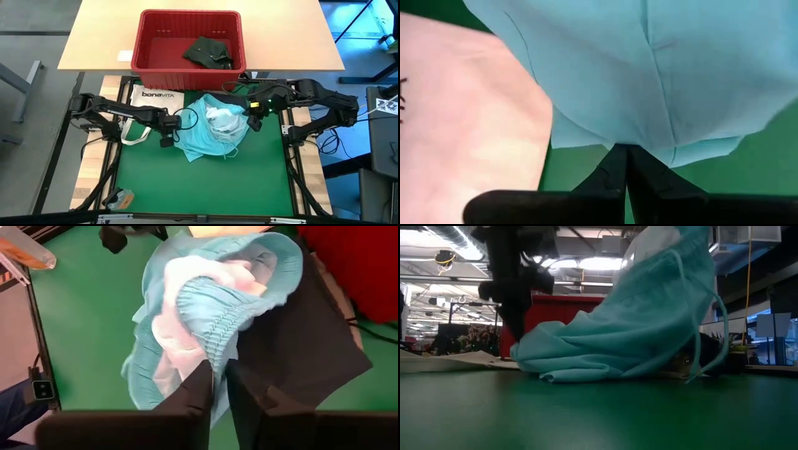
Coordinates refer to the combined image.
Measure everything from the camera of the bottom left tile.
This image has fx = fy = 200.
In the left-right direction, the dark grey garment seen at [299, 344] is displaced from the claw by 6.3 in to the right.
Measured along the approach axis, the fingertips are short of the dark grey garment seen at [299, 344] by 8.7 in.
